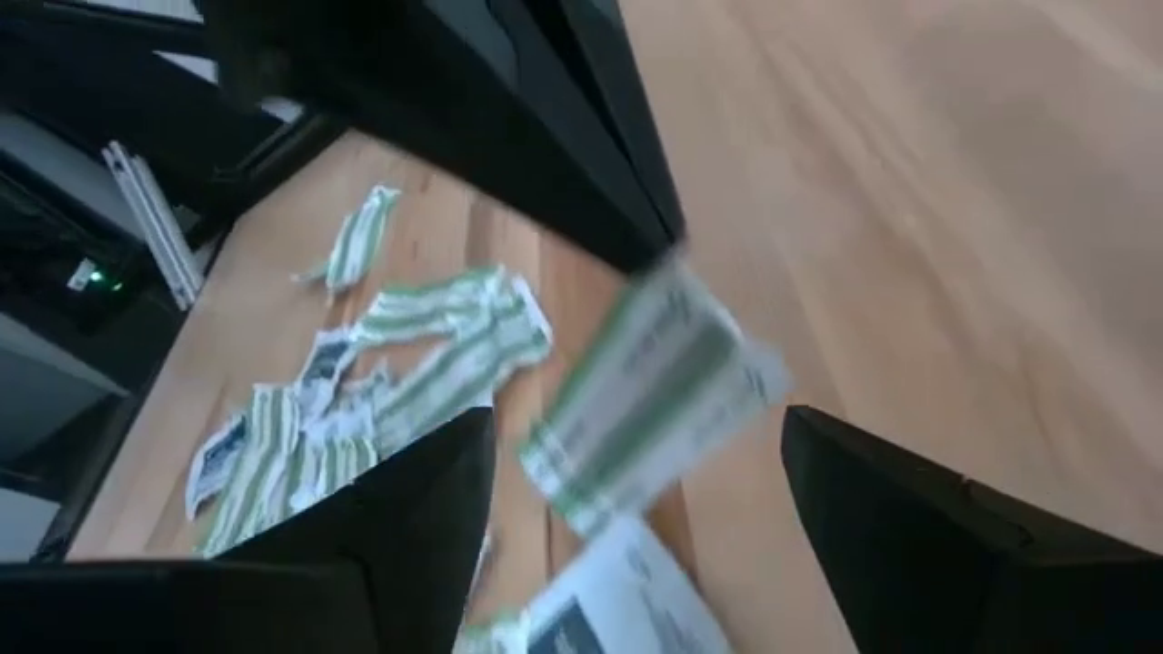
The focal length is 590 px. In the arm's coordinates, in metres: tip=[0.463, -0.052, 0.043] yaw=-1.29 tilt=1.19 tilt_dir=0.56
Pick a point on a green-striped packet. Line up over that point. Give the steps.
Green-striped packet: at (340, 271)
Where the gripper would land: (747, 518)
Gap right in the picture ≈ -0.206 m
Gap up in the picture ≈ 0.193 m
Picture right, in the arm's axes = (cos(yaw), sin(yaw)) = (cos(-1.29), sin(-1.29)) = (0.277, -0.961)
Picture up, in the arm's axes = (-sin(yaw), cos(yaw)) = (0.961, 0.277)
Move = gap right × picture right + gap up × picture up = -0.206 × (0.277, -0.961) + 0.193 × (0.961, 0.277) = (0.128, 0.251) m
Target = tip + move = (0.463, -0.052) + (0.128, 0.251) = (0.591, 0.199) m
Length of the move = √(0.128² + 0.251²) = 0.282 m
Lined up before moving (within 0.02 m)? 0.282 ≥ 0.02, so no
